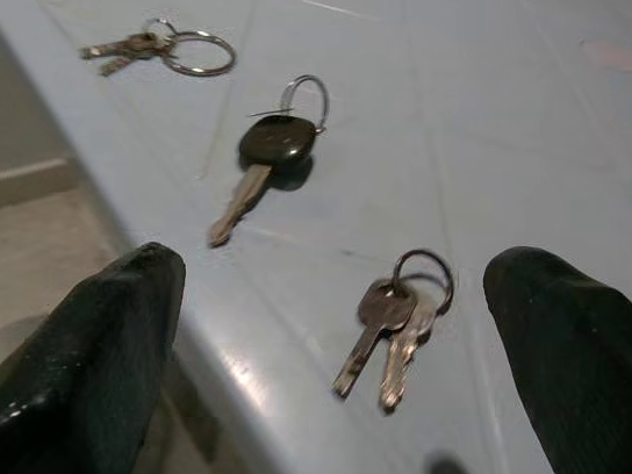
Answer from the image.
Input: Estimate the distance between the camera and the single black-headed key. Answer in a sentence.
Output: That's 199 millimetres.
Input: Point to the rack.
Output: I can't tell, because I don't see any rack.
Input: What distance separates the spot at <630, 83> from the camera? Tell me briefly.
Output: 340 millimetres from the camera.
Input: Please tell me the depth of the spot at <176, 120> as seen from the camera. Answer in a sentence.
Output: The camera is 221 millimetres from the spot at <176, 120>.
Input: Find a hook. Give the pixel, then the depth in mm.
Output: This photo doesn't show any hook.
